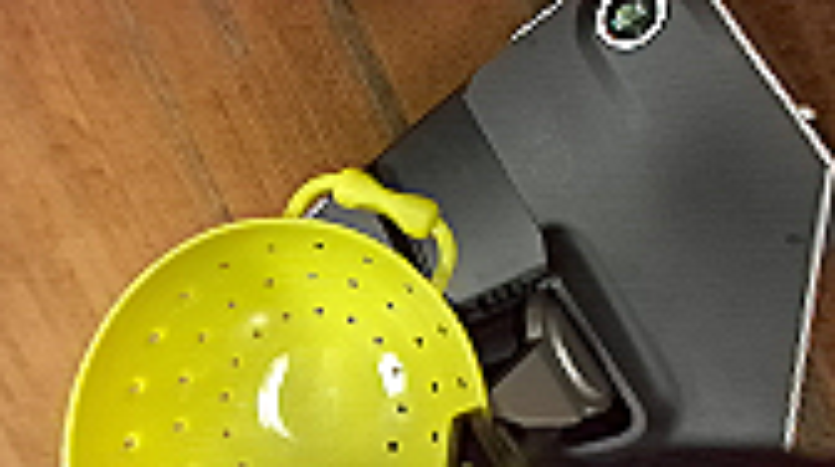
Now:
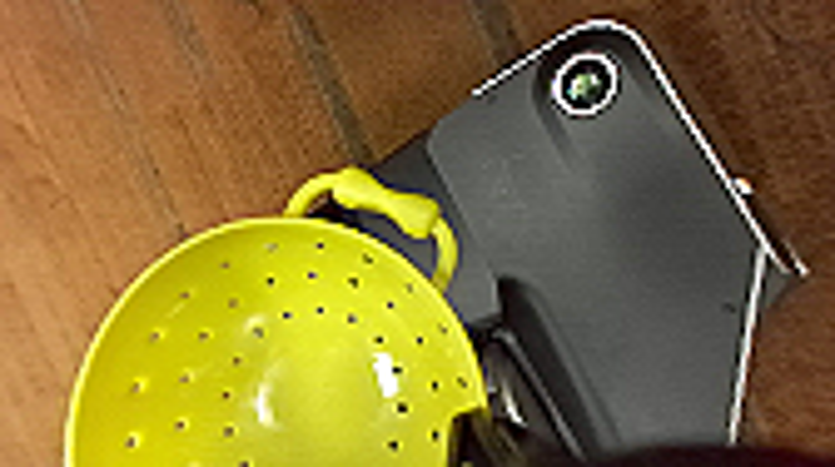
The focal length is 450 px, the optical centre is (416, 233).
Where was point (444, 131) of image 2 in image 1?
[484, 80]
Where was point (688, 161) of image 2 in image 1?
[745, 85]
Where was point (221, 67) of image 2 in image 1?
[256, 46]
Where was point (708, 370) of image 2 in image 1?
[771, 307]
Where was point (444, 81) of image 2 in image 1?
[479, 42]
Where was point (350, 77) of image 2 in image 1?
[384, 45]
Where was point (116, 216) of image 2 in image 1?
[165, 201]
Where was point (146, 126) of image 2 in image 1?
[189, 112]
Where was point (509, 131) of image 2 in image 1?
[550, 72]
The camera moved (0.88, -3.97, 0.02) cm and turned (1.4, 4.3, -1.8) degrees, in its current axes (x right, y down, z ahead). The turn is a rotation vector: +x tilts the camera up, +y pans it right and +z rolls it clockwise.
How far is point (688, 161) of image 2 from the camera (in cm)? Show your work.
Same point in image 1: (745, 85)
Lens distortion: small
Without the rotation = (745, 85) rotated by (-1.4, -4.3, 1.8) degrees = (698, 113)
Shift in y = 113 - 161 = -48 px
Pixels from centre = 113 - 233 = -120 px
Depth = (focal length · move down - pixels from centre · move ahead) / shift = (450 · (-3.97) - (-120) · 0.02) / (-48) = (-1786.5 - (-2.4)) / (-48) = -1784.1 / (-48) = 37.2 cm
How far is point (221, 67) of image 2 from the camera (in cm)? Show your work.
Same point in image 1: (256, 46)
Lens distortion: small
Without the rotation = (256, 46) rotated by (-1.4, -4.3, 1.8) degrees = (225, 48)
Shift in y = 48 - 67 = -19 px
Pixels from centre = 48 - 233 = -185 px
Depth = (focal length · move down - pixels from centre · move ahead) / shift = (450 · (-3.97) - (-185) · 0.02) / (-19) = (-1786.5 - (-3.7)) / (-19) = -1782.8 / (-19) = 93.8 cm
